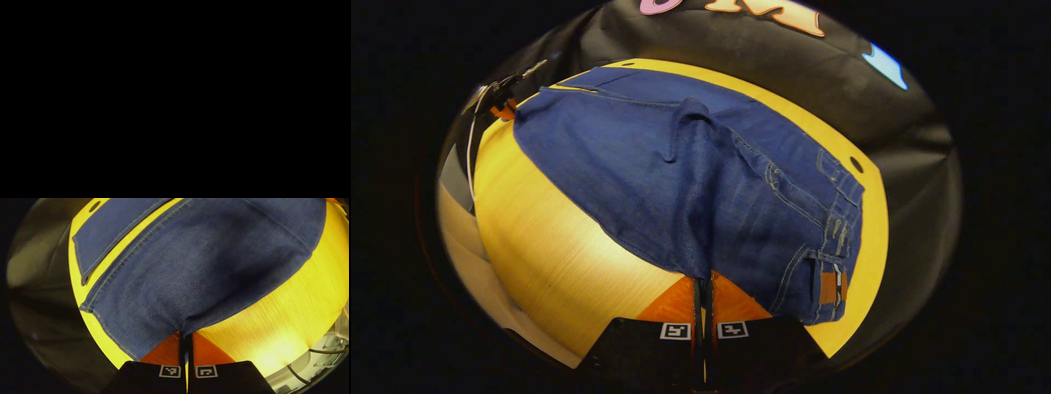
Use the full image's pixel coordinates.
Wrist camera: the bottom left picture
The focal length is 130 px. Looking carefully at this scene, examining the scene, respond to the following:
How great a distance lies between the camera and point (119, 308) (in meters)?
0.148

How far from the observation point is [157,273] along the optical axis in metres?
0.126

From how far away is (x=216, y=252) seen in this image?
0.344ft

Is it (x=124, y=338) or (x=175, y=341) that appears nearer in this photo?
(x=175, y=341)

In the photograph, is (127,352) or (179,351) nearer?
(179,351)

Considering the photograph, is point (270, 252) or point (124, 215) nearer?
point (270, 252)

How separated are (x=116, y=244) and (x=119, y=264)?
0.146 ft

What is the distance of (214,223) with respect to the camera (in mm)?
101

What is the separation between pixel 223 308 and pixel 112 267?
145 mm

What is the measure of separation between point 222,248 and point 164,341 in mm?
113

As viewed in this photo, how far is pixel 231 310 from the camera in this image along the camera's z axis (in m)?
0.104

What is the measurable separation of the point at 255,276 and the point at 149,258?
111mm

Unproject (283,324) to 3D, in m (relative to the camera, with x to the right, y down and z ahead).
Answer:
(0.110, 0.038, 0.088)

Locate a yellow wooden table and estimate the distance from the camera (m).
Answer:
(289, 308), 0.085 m

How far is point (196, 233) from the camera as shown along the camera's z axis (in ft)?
0.356

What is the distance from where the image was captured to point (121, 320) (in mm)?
150

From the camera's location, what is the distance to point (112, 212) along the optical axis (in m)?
0.151

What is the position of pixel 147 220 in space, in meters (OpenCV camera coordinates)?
(-0.040, -0.113, 0.135)
